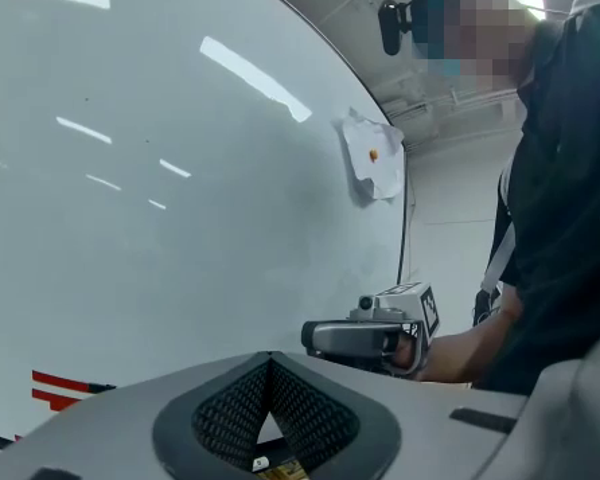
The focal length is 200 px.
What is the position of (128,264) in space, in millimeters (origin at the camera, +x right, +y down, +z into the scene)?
(-161, 22, 150)

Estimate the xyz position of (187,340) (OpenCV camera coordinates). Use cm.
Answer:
(-12.0, 11.1, 18.5)

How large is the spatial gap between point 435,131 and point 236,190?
2611 millimetres

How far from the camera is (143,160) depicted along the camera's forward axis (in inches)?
6.39

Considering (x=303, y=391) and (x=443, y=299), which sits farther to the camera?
(x=443, y=299)

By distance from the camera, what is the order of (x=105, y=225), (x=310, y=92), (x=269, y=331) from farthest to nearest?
(x=310, y=92) > (x=269, y=331) > (x=105, y=225)

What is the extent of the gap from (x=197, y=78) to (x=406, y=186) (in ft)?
2.341

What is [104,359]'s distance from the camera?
12.1cm

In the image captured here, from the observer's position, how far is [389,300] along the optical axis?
249 mm

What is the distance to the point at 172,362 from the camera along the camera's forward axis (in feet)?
0.557

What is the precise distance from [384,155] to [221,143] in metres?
0.480

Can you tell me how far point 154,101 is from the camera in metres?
0.167

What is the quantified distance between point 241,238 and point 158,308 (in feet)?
0.407

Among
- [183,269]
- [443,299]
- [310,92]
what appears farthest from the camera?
[443,299]

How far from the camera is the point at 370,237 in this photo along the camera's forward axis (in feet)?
1.545

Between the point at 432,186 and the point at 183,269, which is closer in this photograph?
the point at 183,269

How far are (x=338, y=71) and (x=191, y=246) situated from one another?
0.547 metres

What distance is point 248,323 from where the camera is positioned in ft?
0.788

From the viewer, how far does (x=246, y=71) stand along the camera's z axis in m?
0.256

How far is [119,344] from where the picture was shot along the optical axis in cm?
13.4

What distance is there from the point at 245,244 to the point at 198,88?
211 millimetres

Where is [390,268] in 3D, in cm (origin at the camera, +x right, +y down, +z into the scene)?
(25.5, 7.6, 55.3)

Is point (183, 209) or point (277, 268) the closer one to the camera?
point (183, 209)
